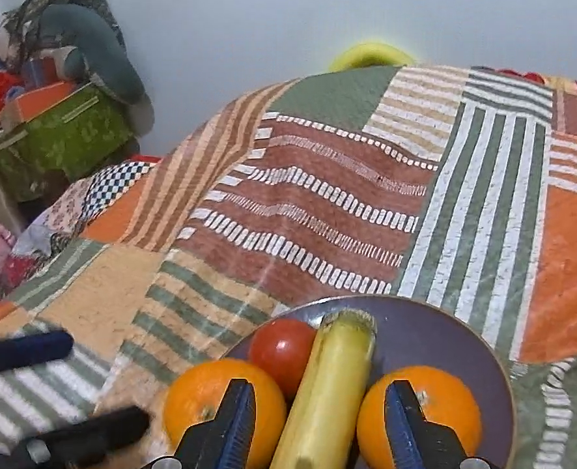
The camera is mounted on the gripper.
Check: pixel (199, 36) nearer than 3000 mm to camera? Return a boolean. true
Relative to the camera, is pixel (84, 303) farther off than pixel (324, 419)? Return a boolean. true
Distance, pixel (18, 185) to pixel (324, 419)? 1595 mm
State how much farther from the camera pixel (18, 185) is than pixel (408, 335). 1067 mm
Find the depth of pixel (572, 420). 168 mm
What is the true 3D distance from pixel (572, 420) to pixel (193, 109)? 1503 mm
